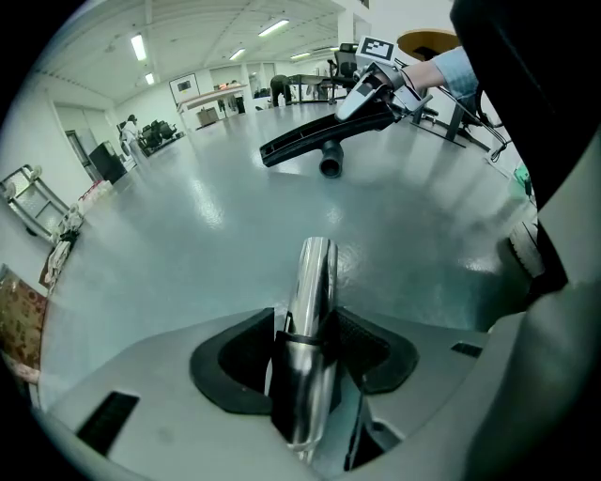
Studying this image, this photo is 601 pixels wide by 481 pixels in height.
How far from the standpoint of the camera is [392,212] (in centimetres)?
16.8

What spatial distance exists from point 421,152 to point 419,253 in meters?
0.379

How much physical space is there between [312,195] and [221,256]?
0.141 metres

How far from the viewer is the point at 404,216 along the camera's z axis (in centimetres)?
16.4

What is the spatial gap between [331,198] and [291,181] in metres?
0.076

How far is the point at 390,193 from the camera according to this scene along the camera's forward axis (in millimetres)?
189

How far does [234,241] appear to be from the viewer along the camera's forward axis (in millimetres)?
157

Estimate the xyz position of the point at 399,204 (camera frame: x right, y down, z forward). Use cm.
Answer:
(13.3, -5.1, 17.6)

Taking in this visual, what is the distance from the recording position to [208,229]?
0.172 m

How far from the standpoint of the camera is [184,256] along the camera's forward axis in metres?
0.150

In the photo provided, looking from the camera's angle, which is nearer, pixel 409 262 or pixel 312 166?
pixel 409 262

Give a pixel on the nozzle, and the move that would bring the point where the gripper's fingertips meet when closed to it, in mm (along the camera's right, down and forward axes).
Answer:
(310, 142), offset (2, -231, 118)

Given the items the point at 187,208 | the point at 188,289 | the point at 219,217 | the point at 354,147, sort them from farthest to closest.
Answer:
the point at 354,147
the point at 187,208
the point at 219,217
the point at 188,289

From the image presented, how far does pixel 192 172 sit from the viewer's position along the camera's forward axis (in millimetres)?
306

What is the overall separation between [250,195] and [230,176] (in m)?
0.102

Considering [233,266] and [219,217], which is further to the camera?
[219,217]

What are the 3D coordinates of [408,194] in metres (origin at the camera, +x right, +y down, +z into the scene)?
(0.162, -0.071, 0.188)

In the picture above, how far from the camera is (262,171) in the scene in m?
0.250
